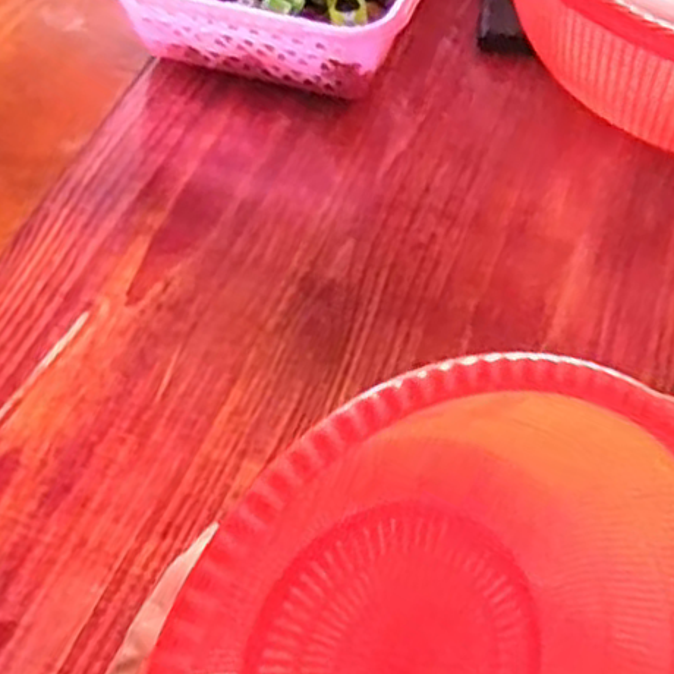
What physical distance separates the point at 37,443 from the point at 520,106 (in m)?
0.373

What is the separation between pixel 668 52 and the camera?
55.7 cm

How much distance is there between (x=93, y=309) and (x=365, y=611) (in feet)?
0.848

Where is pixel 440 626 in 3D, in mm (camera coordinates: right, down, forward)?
(41, 113, 394)

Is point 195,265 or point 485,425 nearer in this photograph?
point 485,425

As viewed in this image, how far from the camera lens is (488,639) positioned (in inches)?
15.74

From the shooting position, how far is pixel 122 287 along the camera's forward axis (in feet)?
1.856

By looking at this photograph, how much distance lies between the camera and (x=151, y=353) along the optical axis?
1.761ft

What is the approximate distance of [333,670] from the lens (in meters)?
0.374

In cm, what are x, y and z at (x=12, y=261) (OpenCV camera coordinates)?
(-18.9, -4.4, 57.8)

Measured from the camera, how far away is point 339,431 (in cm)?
28.6

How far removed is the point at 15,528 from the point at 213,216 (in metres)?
0.214

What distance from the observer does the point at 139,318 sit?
551 millimetres

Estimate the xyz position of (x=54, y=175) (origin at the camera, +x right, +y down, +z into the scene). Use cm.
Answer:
(-17.7, -10.2, 61.8)

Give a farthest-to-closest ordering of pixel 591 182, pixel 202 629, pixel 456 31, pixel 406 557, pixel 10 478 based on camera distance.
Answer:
pixel 456 31, pixel 591 182, pixel 10 478, pixel 406 557, pixel 202 629

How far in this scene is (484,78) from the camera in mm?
670

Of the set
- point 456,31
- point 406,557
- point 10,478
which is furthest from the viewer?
point 456,31

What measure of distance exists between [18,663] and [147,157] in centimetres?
31.6

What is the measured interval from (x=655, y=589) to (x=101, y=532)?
0.830 feet

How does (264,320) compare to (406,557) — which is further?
(264,320)

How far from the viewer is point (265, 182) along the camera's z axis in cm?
61.0

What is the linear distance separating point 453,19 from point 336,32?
14.9 cm
